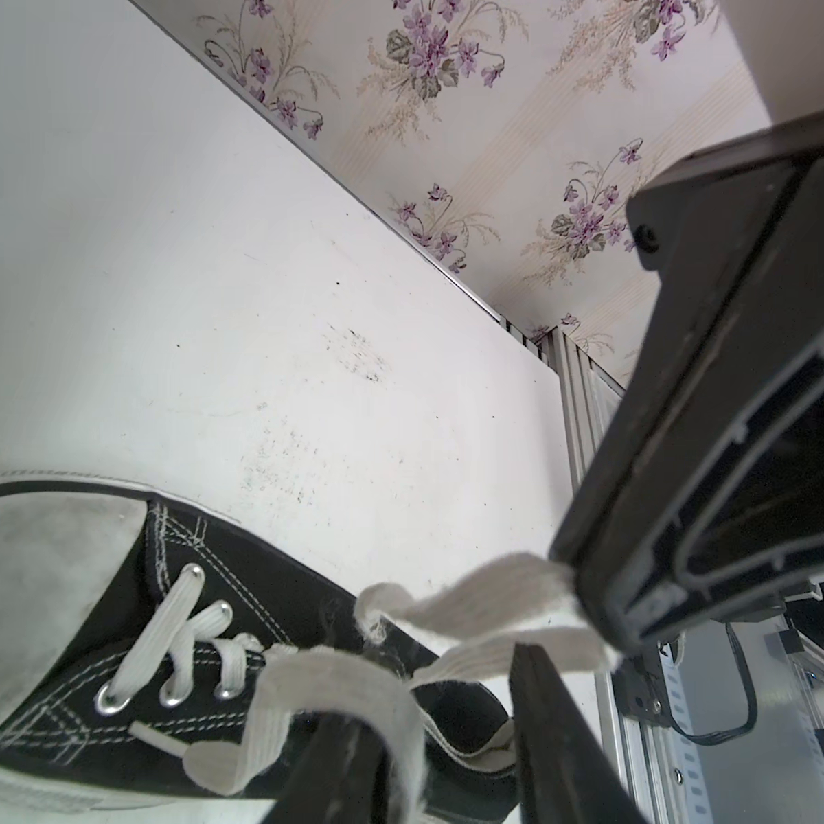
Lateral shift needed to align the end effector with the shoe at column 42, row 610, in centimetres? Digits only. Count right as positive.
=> -11.6
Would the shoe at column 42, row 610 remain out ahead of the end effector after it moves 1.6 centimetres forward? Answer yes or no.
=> Yes.
